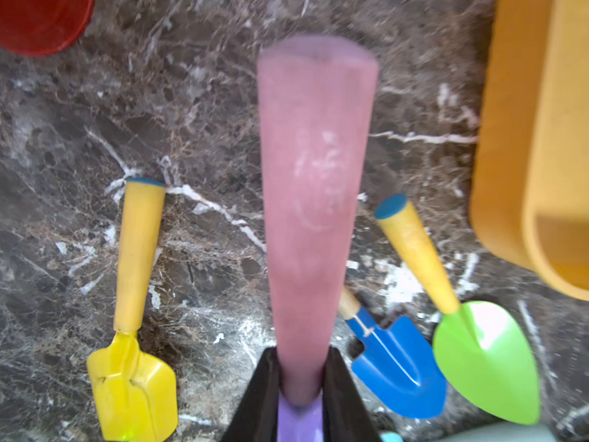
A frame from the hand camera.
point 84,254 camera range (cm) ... 20.1
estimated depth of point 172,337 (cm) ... 20.7
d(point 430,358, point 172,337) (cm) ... 21.5
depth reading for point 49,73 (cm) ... 18.9
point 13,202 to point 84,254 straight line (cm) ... 6.4
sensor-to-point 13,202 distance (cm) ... 19.7
